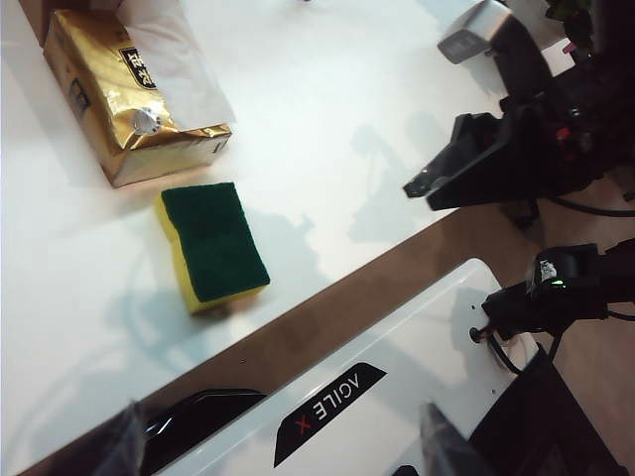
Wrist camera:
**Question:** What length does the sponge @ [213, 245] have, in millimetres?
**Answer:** The longest visible dimension of the sponge @ [213, 245] is 104 mm.

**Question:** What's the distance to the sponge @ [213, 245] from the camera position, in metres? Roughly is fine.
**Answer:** Relative to the camera, the sponge @ [213, 245] sits at a depth of 0.39 m.

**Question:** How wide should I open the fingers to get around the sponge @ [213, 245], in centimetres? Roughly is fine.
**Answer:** To fit around the sponge @ [213, 245], the fingers should spread 7 cm.

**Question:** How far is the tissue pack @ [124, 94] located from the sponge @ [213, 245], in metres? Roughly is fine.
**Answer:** Straight-line distance, the tissue pack @ [124, 94] to the sponge @ [213, 245]: 0.14 m.

